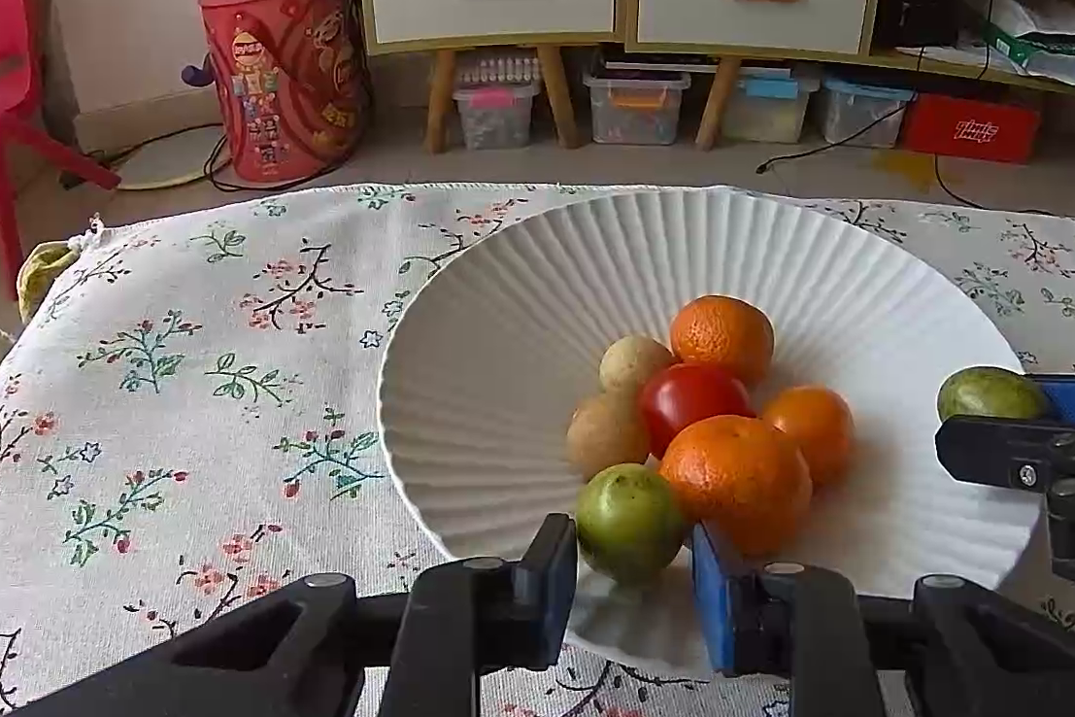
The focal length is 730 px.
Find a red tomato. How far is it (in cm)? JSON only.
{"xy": [680, 397], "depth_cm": 21.6}
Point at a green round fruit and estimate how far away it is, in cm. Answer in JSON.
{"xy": [631, 525], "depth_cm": 14.9}
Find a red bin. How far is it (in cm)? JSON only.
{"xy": [285, 55], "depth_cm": 93.5}
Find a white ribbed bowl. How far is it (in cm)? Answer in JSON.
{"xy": [496, 349], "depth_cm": 24.0}
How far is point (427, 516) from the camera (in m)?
0.169
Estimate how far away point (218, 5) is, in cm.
85.7
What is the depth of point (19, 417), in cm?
21.3
